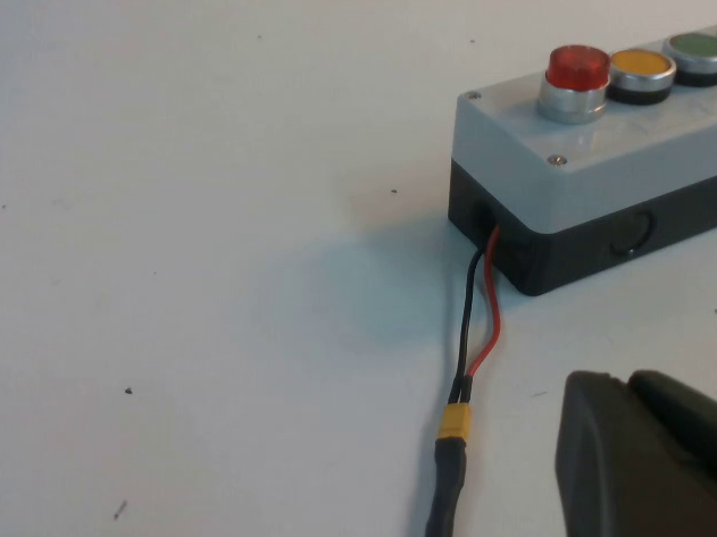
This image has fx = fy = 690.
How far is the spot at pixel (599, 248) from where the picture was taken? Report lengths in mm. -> 302 mm
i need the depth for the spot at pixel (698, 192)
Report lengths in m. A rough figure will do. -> 0.31 m
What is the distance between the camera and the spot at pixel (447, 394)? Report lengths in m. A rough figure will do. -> 0.27 m
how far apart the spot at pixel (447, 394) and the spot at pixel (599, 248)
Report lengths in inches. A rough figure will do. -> 4 in
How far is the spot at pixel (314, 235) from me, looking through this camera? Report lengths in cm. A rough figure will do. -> 34 cm
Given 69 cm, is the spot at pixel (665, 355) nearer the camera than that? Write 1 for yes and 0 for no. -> 1
